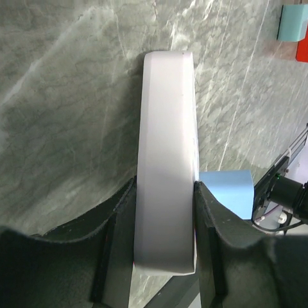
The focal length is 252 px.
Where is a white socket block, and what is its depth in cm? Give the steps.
Pixel: (165, 147)
Opposite edges: (164, 274), (171, 51)
Span in the image = sqrt((171 - 164)^2 + (274 - 51)^2) = 223 px
Real span: about 12.8 cm
Distance from the camera = focal length * real span / span in the image = 252 * 12.8 / 223 = 14.5 cm
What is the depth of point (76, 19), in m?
0.128
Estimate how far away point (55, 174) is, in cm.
14.8
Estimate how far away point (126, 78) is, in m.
0.165
